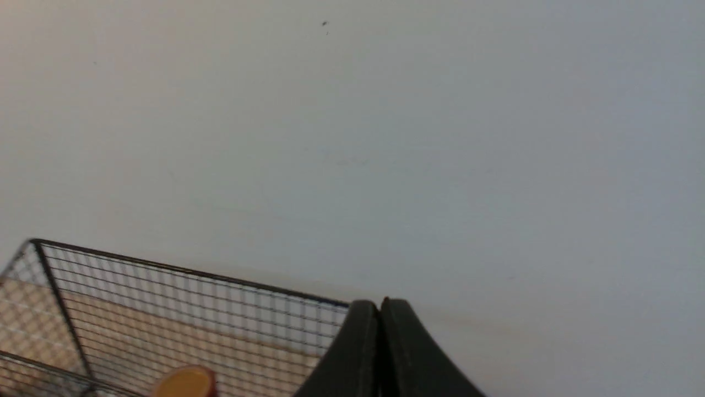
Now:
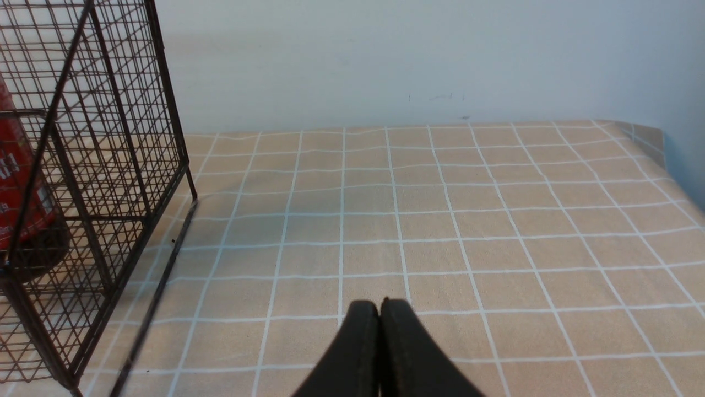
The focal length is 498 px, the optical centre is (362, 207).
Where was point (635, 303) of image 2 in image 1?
out of view
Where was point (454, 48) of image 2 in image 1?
out of view
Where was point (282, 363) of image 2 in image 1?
out of view
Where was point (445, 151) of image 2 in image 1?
out of view
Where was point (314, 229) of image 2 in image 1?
out of view
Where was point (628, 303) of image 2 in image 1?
out of view
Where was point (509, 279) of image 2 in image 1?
out of view
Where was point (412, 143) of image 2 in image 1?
out of view
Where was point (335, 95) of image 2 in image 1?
[575, 363]
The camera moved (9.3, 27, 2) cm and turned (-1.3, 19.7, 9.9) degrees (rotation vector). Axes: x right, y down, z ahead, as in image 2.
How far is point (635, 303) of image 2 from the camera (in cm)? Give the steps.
Same point in image 1: out of view, so can't triangulate
Estimated depth ~ 35.3 cm
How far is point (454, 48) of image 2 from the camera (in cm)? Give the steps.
Same point in image 1: out of view, so can't triangulate
Estimated depth ~ 57.4 cm
